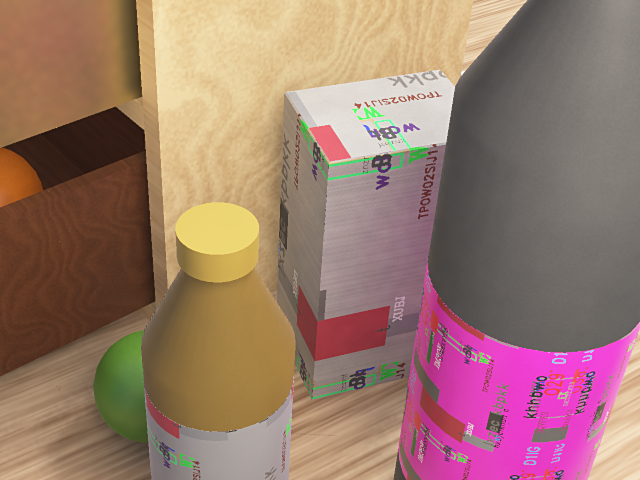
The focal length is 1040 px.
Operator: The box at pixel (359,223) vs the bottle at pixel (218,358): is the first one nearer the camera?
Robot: no
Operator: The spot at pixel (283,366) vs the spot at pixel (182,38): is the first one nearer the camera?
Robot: yes
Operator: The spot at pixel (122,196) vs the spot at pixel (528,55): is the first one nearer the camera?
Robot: no
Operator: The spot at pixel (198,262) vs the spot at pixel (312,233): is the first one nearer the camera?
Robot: yes
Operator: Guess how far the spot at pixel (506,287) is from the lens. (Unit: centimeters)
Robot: From the lens, the spot at pixel (506,287) is about 37.0 cm away.
